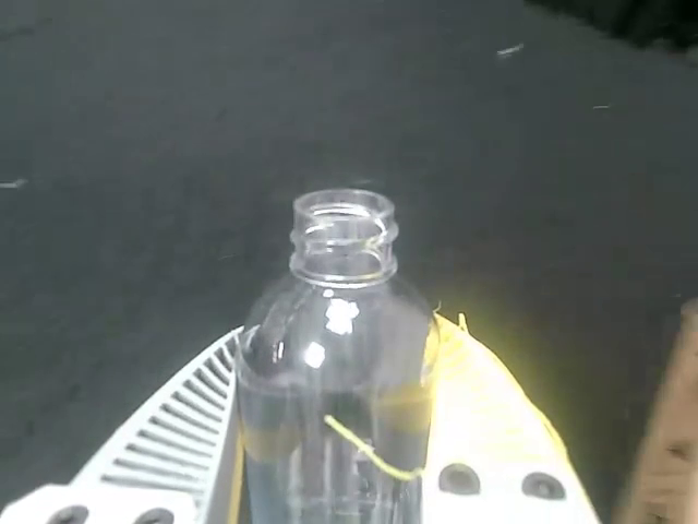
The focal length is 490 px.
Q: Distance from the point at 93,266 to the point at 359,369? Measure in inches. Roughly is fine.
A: about 9 inches
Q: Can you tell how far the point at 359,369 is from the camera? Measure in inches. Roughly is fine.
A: about 4 inches
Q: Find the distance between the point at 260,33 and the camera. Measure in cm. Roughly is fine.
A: about 35 centimeters
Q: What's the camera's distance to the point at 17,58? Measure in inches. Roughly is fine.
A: about 13 inches
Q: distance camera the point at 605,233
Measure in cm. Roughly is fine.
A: about 29 centimeters
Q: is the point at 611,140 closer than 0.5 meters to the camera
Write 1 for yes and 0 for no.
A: 1
